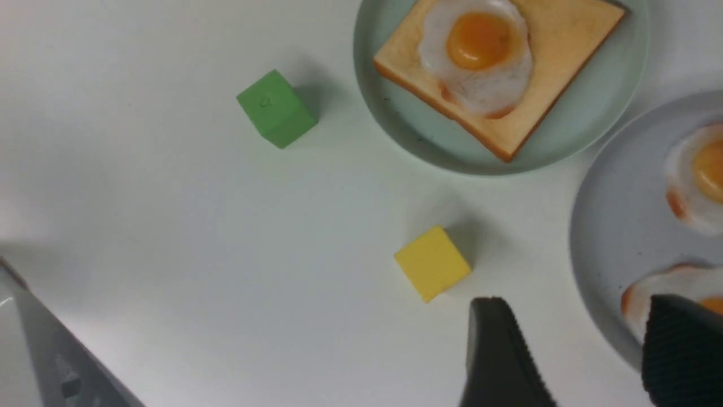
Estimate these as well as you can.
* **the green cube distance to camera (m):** 0.345
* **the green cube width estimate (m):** 0.047
